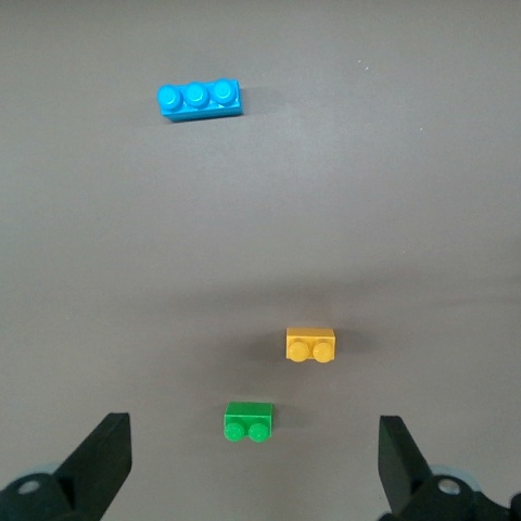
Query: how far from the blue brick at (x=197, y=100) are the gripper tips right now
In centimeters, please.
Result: 42.4 cm from the fingertips.
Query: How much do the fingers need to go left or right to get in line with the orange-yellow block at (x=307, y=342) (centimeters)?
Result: About 4.1 cm right, I think.
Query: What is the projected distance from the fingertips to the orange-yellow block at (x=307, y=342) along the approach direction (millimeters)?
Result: Around 373 mm forward.
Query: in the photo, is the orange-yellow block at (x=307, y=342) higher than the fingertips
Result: Yes.
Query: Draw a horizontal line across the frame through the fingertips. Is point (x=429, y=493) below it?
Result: Yes.
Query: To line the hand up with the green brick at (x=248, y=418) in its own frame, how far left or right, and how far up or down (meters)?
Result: Move 0.038 m left and 0.177 m down.
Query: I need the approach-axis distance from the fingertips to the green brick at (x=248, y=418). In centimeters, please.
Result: 38.3 cm.
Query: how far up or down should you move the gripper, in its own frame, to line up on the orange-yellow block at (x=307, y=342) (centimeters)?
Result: Move 7.0 cm down.
